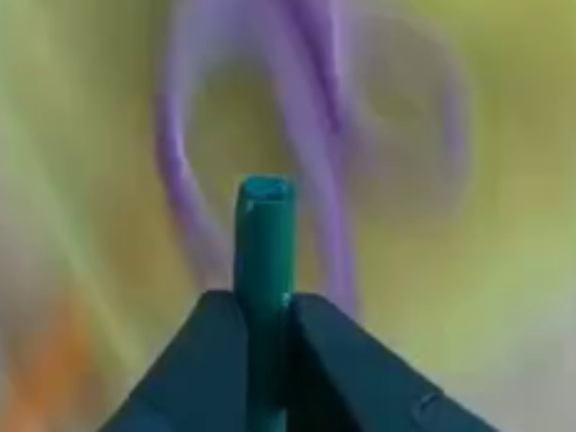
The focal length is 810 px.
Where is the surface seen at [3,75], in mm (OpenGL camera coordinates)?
(-67, 33, -183)

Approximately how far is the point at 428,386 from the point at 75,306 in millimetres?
119

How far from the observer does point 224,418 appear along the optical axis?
70 mm

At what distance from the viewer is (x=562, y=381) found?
21.0 cm

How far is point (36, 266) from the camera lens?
17.9 centimetres

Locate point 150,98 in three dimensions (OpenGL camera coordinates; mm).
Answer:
(-34, 29, -192)

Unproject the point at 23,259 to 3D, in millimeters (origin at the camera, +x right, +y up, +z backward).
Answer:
(-61, -10, -179)

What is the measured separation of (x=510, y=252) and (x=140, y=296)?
9.3cm

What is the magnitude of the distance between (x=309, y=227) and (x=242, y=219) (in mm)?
96

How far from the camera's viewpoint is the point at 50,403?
0.578ft

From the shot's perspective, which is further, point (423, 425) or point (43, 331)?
point (43, 331)

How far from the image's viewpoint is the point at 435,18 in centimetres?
21.3

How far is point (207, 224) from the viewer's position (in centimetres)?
19.1

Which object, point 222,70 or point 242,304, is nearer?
point 242,304

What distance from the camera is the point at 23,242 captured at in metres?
0.179

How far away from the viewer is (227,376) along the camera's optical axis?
0.259 feet

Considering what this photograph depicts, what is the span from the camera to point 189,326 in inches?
3.65

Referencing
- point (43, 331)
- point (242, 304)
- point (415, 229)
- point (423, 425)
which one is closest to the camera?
point (423, 425)

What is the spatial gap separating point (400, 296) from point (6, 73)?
0.109 meters

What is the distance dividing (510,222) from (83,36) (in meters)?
0.115

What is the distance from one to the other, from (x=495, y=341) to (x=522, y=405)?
17mm

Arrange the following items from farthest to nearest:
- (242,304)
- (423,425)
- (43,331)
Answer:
(43,331)
(242,304)
(423,425)

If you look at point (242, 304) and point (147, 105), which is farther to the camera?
point (147, 105)
